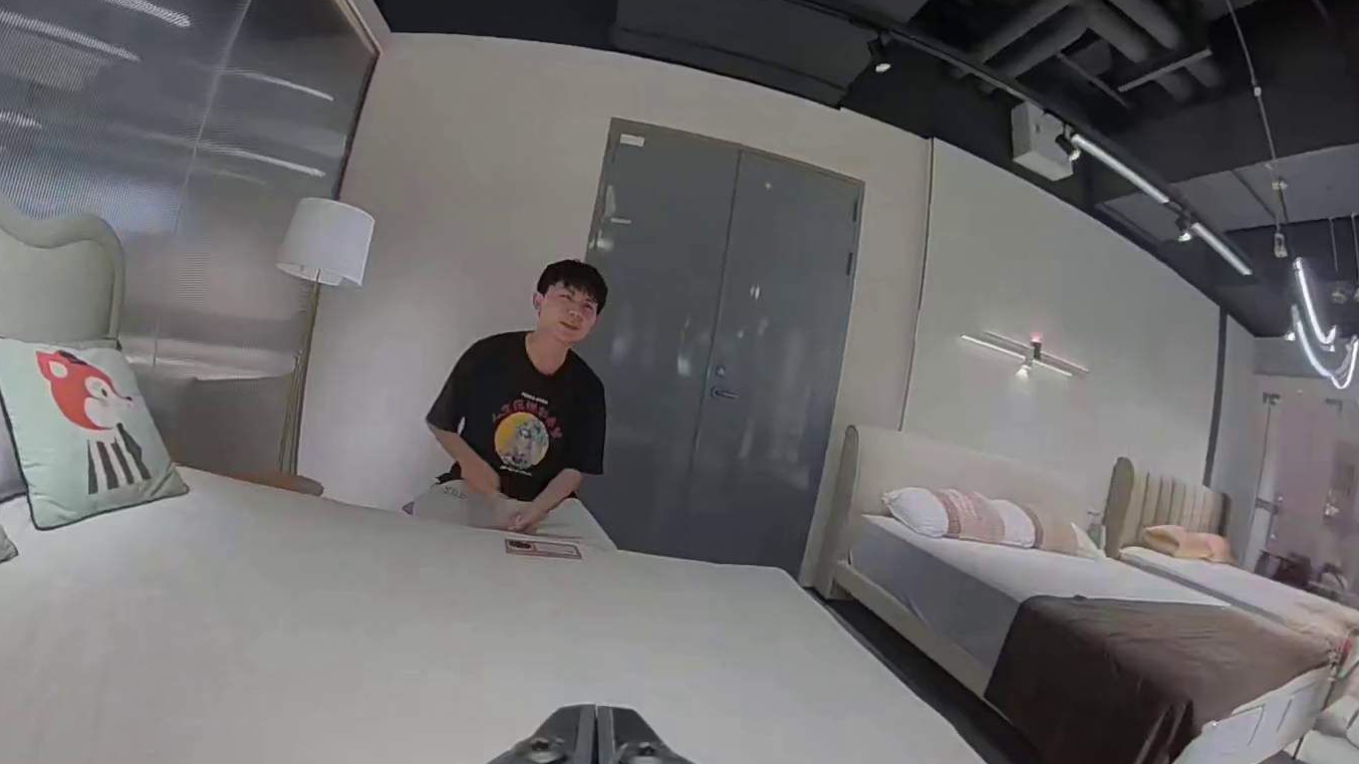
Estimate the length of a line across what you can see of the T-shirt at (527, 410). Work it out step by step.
Actual span ≈ 52.9 cm
Edge pixels: (465, 352), (594, 473)
Apparent span = √((594 − 465)² + (473 − 352)²) = 177 px
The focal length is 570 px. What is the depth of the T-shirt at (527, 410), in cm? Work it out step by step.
Distance = focal length × actual span / apparent span = 570 × 52.9 / 177 = 170.4 cm
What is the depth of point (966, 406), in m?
2.96
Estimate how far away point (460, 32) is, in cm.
251.9
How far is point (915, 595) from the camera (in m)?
2.10
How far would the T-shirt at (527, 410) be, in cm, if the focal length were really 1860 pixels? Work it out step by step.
Distance = focal length × actual span / apparent span = 1860 × 52.9 / 177 = 555.9 cm
